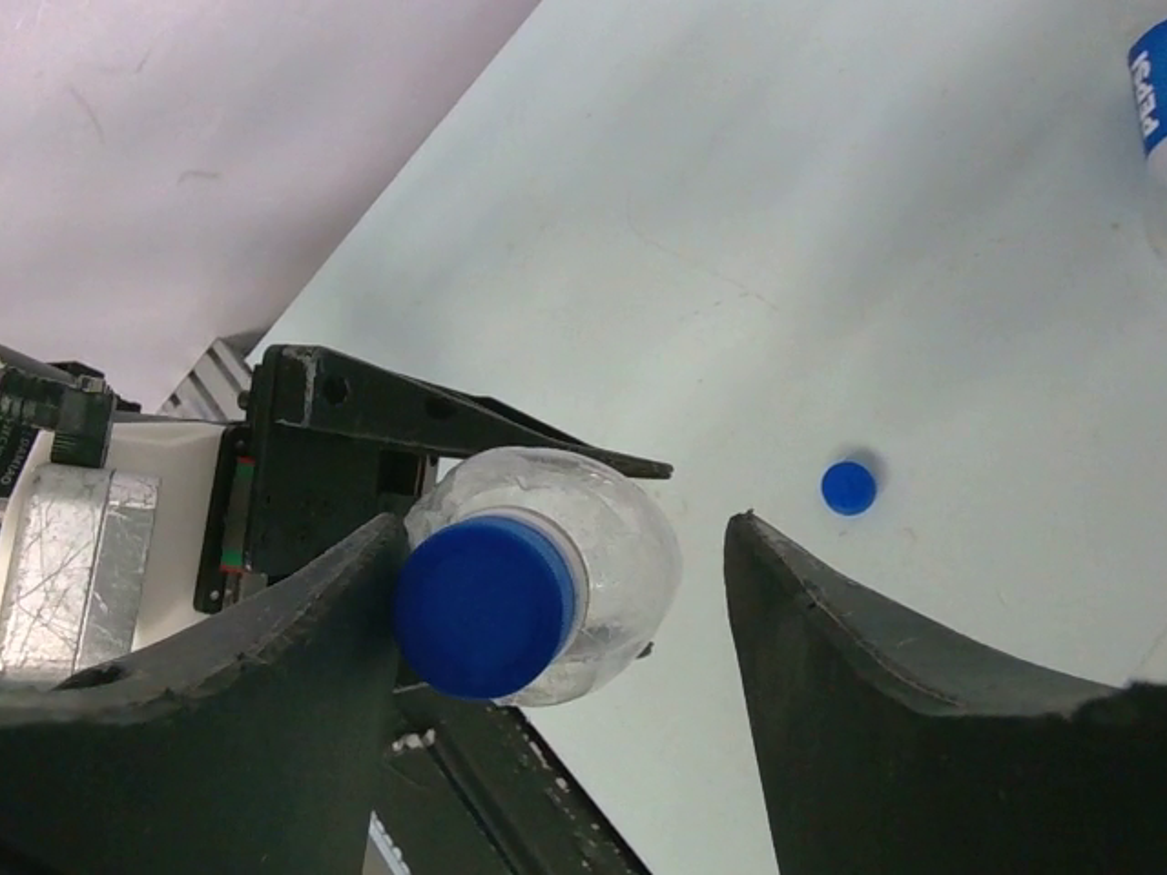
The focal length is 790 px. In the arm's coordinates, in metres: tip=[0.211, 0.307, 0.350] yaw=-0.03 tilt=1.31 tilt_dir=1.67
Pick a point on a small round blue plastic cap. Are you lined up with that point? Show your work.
Small round blue plastic cap: pixel (848, 487)
Going straight down, the gripper lands at: (564, 532)
Error right in the picture ≈ 0.017 m
Error up in the picture ≈ 0.107 m
Picture right, in the arm's axes = (cos(yaw), sin(yaw)) = (cos(-0.03), sin(-0.03)) = (1.000, -0.030)
Picture up, in the arm's axes = (-sin(yaw), cos(yaw)) = (0.030, 1.000)
Move = error right × picture right + error up × picture up = 0.017 × (1.000, -0.030) + 0.107 × (0.030, 1.000) = (0.020, 0.106) m
Goal = tip + move = (0.211, 0.307) + (0.020, 0.106) = (0.231, 0.413) m
Length of the move = √(0.020² + 0.106²) = 0.108 m
Lined up (within 0.02 m)? 0.108 ≥ 0.02, so no
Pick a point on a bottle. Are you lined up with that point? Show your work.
Bottle: pixel (537, 584)
Going straight down, the gripper lands at: (564, 532)
Error right in the picture ≈ 0.003 m
Error up in the picture ≈ -0.014 m
Picture right, in the arm's axes = (cos(yaw), sin(yaw)) = (cos(-0.03), sin(-0.03)) = (1.000, -0.030)
Picture up, in the arm's axes = (-sin(yaw), cos(yaw)) = (0.030, 1.000)
Move = error right × picture right + error up × picture up = 0.003 × (1.000, -0.030) + (-0.014) × (0.030, 1.000) = (0.003, -0.014) m
Goal = tip + move = (0.211, 0.307) + (0.003, -0.014) = (0.214, 0.293) m
Length of the move = √(0.003² + (-0.014)²) = 0.014 m
Lined up (within 0.02 m)? 0.014 < 0.02, so yes
